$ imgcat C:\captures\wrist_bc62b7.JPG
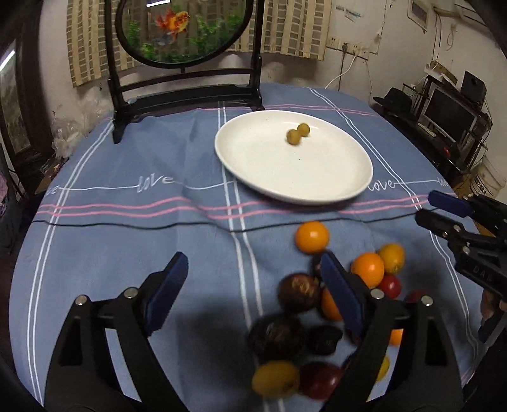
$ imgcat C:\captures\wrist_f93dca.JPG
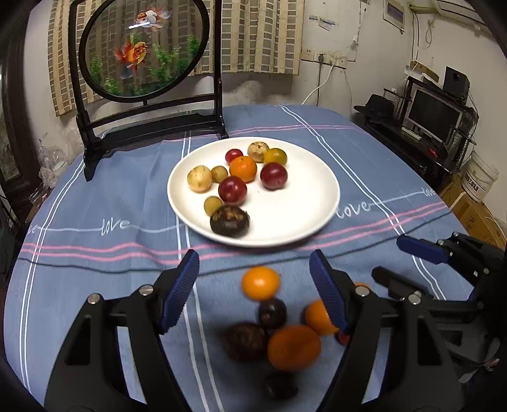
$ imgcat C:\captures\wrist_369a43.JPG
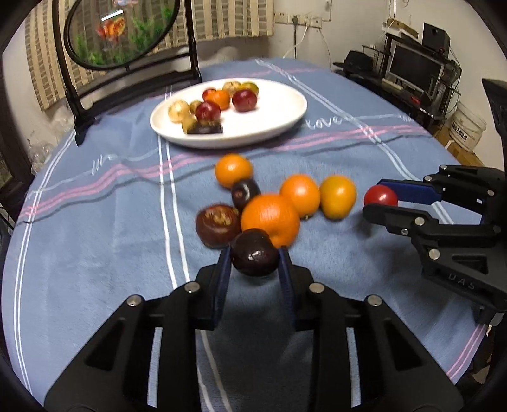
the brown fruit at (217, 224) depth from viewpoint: 0.15 m
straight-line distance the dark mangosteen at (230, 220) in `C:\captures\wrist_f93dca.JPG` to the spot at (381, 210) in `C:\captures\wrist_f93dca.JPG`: 0.24 m
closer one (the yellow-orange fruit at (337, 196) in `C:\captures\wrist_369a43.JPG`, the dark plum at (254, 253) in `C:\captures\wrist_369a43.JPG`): the dark plum
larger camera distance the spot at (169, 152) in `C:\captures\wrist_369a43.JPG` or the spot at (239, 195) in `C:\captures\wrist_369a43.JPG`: the spot at (169, 152) in `C:\captures\wrist_369a43.JPG`
